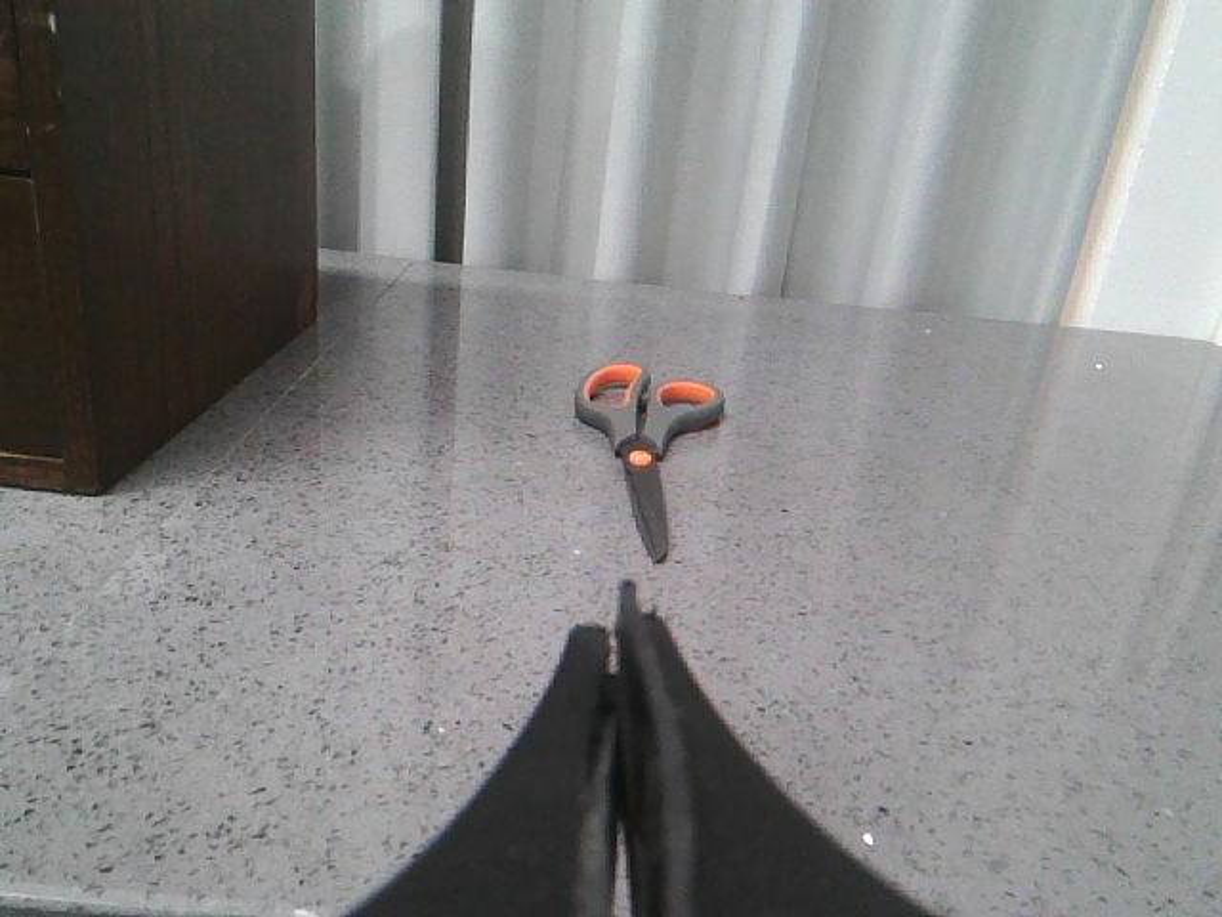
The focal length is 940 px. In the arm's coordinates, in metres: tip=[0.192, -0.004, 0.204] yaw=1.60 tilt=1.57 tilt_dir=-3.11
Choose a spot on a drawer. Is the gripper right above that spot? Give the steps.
Drawer: at (31, 419)
Going straight down, the gripper lands: below the image
Offset right in the image ≈ -0.205 m
Offset up in the image ≈ 0.219 m
Image right, in the arm's axes = (cos(yaw), sin(yaw)) = (cos(1.60), sin(1.60)) = (-0.029, 1.000)
Image up, in the arm's axes = (-sin(yaw), cos(yaw)) = (-1.000, -0.029)
Move = offset right × image right + offset up × image up = -0.205 × (-0.029, 1.000) + 0.219 × (-1.000, -0.029) = (-0.213, -0.211) m
New position = tip + move = (0.192, -0.004) + (-0.213, -0.211) = (-0.021, -0.215) m
Length of the move = √((-0.213)² + (-0.211)²) = 0.300 m
Lined up (within 0.02 m)? 0.300 ≥ 0.02, so no
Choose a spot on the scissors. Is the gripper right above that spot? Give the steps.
Scissors: at (638, 415)
Going straight down, the gripper lands: below the image
Offset right in the image ≈ 0.018 m
Offset up in the image ≈ 0.356 m
Image right, in the arm's axes = (cos(yaw), sin(yaw)) = (cos(1.60), sin(1.60)) = (-0.029, 1.000)
Image up, in the arm's axes = (-sin(yaw), cos(yaw)) = (-1.000, -0.029)
Move = offset right × image right + offset up × image up = 0.018 × (-0.029, 1.000) + 0.356 × (-1.000, -0.029) = (-0.357, 0.008) m
New position = tip + move = (0.192, -0.004) + (-0.357, 0.008) = (-0.165, 0.004) m
Length of the move = √((-0.357)² + 0.008²) = 0.357 m
Lined up (within 0.02 m)? 0.357 ≥ 0.02, so no
